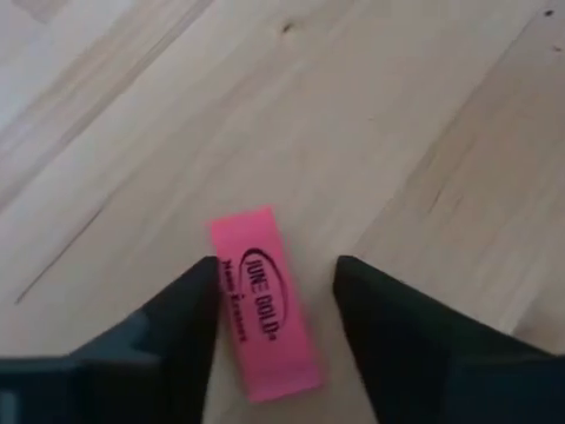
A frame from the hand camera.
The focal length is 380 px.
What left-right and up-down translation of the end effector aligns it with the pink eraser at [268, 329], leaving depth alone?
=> 0.6 centimetres left, 0.5 centimetres down
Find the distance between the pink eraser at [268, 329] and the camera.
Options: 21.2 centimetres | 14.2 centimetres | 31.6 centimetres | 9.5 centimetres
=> 9.5 centimetres
